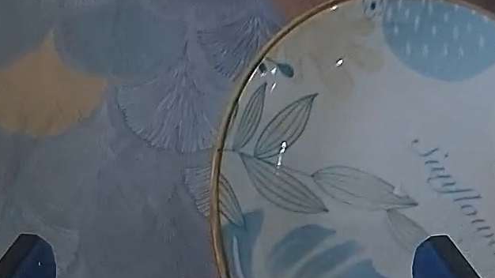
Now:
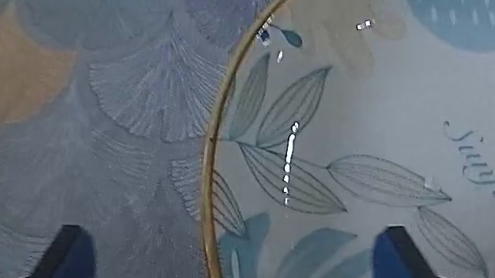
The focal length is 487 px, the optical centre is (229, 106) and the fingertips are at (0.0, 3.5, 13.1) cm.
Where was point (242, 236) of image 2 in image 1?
[241, 227]
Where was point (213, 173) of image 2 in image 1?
[219, 176]
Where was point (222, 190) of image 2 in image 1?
[226, 189]
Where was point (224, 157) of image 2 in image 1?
[228, 164]
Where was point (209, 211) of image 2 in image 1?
[215, 205]
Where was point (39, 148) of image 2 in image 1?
[76, 155]
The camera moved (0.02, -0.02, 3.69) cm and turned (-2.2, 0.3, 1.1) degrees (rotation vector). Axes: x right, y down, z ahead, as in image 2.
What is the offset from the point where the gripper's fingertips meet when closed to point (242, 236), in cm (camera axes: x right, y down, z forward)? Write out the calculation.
Match in image 1: (241, 227)
Lens distortion: small
Corrected for the turn = (241, 227) rotated by (2.2, -0.3, -1.1) degrees = (240, 207)
Shift in y = 207 - 236 = -29 px
Pixels from centre = 207 - 106 = 101 px
Depth = (focal length * move down - pixels from centre * move ahead) / shift = (487 * (-0.02) - 101 * 3.69) / (-29) = (-9.74 - 372.69) / (-29) = -382.43 / (-29) = 13.2 cm
Right of the camera = (x - centre x) * depth / focal length = (242 - 229) * 13.2 / 487 = 0.4 cm
Down from the camera = (y - centre y) * depth / focal length = (236 - 106) * 13.2 / 487 = 3.5 cm
Offset = (right, down, depth) - fingertips = (0.4, 3.5, 13.2) - (0.0, 3.5, 13.1) = (0.4, 0.0, 0.1) cm
Between the fingers? yes
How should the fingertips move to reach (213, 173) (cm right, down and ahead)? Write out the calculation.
Match in image 1: (219, 176)
Lens distortion: small
Corrected for the turn = (219, 176) rotated by (2.2, -0.3, -1.1) degrees = (218, 157)
Shift in y = 157 - 173 = -16 px
Pixels from centre = 157 - 106 = 51 px
Depth = (focal length * move down - pixels from centre * move ahead) / shift = (487 * (-0.02) - 51 * 3.69) / (-16) = (-9.74 - 188.19) / (-16) = -197.93 / (-16) = 12.4 cm
Right of the camera = (x - centre x) * depth / focal length = (213 - 229) * 12.4 / 487 = -0.4 cm
Down from the camera = (y - centre y) * depth / focal length = (173 - 106) * 12.4 / 487 = 1.7 cm
Offset = (right, down, depth) - fingertips = (-0.4, 1.7, 12.4) - (0.0, 3.5, 13.1) = (-0.4, -1.8, -0.7) cm
Between the fingers? no
